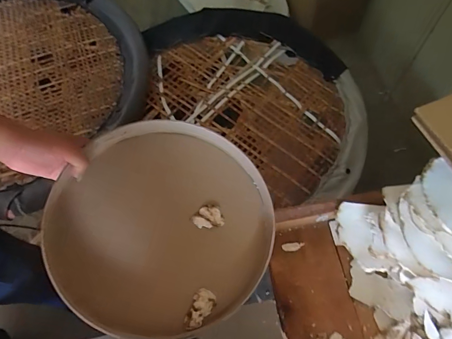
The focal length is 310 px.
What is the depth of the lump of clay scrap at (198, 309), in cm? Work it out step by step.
Opposite edges: (206, 288), (191, 330)
Physical span ≈ 6.3 cm
Span in pixels = √((206 - 191)² + (330 - 288)²) = 45 px
Distance from the camera = focal length · physical span / span in pixels = 310 · 6.3 / 45 = 43.4 cm
